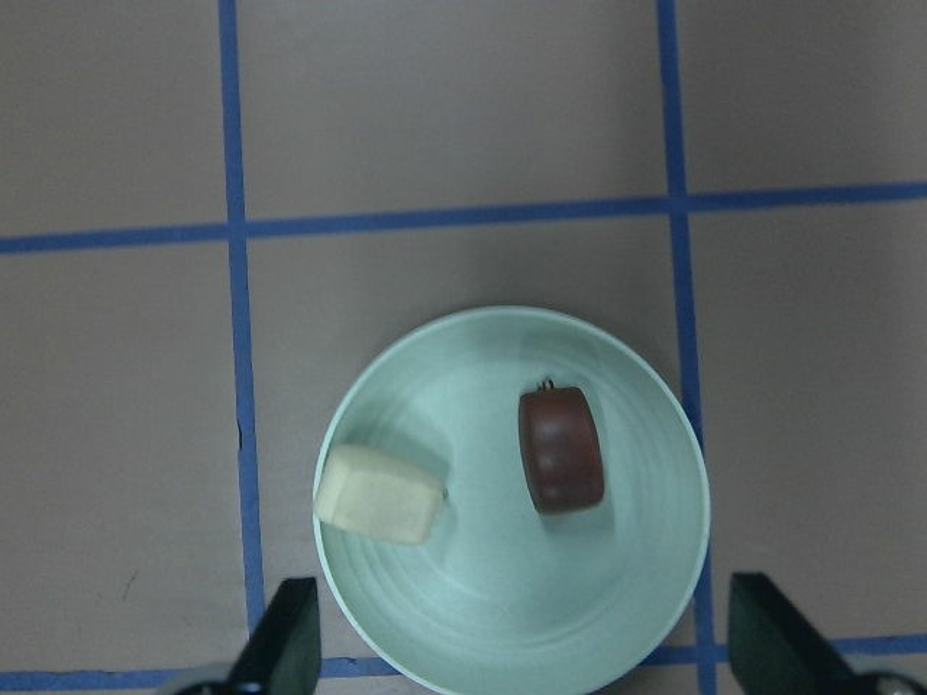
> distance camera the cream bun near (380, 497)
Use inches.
12.6 inches from the camera.
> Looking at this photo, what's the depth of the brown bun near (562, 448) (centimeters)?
Looks like 32.1 centimeters.
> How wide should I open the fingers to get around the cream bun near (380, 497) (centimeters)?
I'd put it at 4.0 centimeters.
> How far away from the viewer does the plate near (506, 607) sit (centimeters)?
Depth: 36.2 centimeters.
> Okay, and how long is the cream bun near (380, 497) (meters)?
Somewhere around 0.059 meters.
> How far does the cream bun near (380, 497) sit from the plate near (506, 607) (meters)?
~0.101 meters
